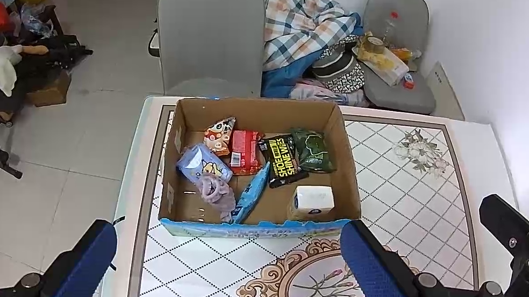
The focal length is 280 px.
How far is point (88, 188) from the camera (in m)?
1.332
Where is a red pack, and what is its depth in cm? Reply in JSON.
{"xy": [247, 146], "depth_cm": 57.3}
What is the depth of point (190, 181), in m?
0.565
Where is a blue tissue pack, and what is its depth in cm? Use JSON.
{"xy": [203, 166], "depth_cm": 54.2}
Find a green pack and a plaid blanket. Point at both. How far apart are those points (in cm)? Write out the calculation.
Green pack: at (312, 150), depth ≈ 54.1 cm
Plaid blanket: at (303, 20), depth ≈ 110.3 cm
Offset in the image plane ≈ 58.0 cm
Depth offset = 110.3 - 54.1 = 56.2 cm
Distance = sqrt(offset in the image plane^2 + depth offset^2) = sqrt(58.0^2 + 56.2^2) = 80.8 cm
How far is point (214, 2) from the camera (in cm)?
85.6
